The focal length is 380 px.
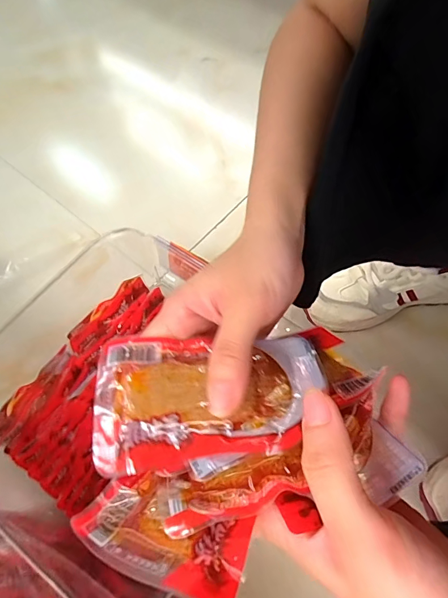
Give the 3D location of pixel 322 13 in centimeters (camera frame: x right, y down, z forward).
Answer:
(7.1, -20.6, 27.5)

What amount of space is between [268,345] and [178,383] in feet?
0.19

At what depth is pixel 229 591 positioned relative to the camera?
13.6 centimetres

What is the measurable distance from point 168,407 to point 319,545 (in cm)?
8.4

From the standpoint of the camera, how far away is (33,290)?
53.3cm

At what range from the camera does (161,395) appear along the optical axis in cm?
18.5

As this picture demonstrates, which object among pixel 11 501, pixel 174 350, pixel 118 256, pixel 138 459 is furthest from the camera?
pixel 118 256

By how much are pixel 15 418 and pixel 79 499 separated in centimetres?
10.9

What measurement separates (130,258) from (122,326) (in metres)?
0.15

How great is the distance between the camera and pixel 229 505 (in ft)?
0.51

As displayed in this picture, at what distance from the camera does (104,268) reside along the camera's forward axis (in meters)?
0.54

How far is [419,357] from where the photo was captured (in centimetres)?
49.0

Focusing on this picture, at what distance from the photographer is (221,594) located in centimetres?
13.3

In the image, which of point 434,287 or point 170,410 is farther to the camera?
point 434,287

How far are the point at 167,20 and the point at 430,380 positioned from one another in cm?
92.0

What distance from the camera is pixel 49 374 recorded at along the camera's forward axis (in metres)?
0.41

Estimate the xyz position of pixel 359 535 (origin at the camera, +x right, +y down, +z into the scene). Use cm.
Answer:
(4.5, 7.8, 12.7)

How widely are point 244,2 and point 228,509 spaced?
1.10 meters

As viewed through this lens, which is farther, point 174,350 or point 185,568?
point 174,350

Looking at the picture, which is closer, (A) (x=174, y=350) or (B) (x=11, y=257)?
(A) (x=174, y=350)

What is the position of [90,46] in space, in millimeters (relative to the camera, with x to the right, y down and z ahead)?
(-280, -528, 801)

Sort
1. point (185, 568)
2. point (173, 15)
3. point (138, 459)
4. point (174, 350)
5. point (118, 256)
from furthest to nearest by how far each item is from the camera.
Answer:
point (173, 15) > point (118, 256) > point (174, 350) > point (138, 459) > point (185, 568)

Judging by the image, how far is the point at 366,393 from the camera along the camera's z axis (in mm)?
195
